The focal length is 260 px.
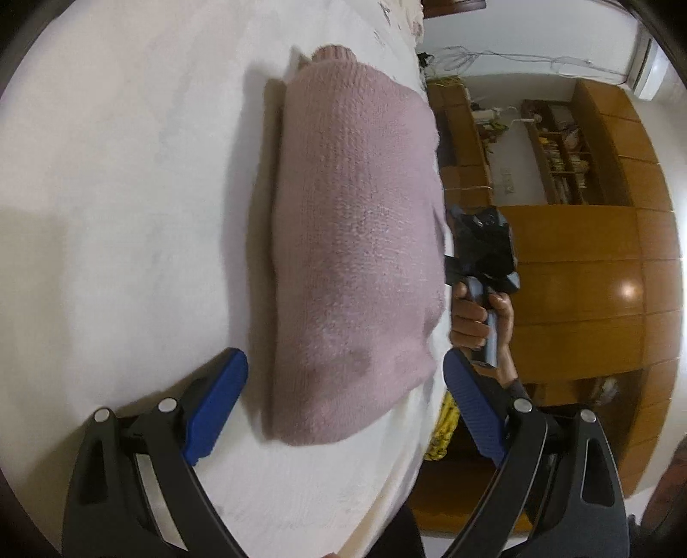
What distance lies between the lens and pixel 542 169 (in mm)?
1678

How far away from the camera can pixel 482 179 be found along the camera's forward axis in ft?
4.908

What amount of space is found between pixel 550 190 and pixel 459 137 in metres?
0.958

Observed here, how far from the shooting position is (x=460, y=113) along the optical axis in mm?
1552

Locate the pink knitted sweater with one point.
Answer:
(357,258)

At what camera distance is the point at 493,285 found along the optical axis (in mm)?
309

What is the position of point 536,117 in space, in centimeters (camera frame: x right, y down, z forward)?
(177.8, -153.8, 160.3)

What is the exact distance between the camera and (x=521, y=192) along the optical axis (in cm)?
183.7

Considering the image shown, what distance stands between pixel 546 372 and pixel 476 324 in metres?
1.553

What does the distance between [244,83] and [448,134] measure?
77.38 inches

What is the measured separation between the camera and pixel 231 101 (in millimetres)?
89

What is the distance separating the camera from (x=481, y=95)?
1.619 m

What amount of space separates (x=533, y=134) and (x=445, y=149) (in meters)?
1.102

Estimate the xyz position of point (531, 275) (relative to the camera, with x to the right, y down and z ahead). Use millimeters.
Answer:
(1149, -41, 1339)

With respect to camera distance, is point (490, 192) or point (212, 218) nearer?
point (212, 218)

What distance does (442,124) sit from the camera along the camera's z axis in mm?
1615

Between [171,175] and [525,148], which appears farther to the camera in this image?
[525,148]

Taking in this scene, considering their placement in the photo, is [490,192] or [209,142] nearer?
[209,142]
